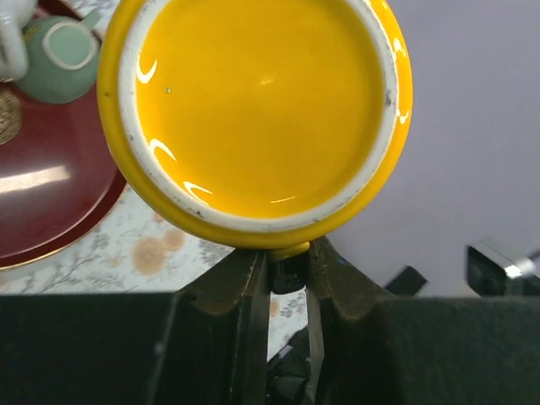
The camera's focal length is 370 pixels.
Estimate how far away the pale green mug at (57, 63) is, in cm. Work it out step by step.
Actual size ≈ 8.7 cm
Edges: (54, 103), (61, 17)
Apparent size = √((61 - 54)² + (103 - 17)²) = 86 px
Depth = focal length · actual size / apparent size = 370 · 8.7 / 86 = 37.4 cm
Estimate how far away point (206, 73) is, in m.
0.100
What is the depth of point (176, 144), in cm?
10.1
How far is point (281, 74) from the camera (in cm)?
10.1
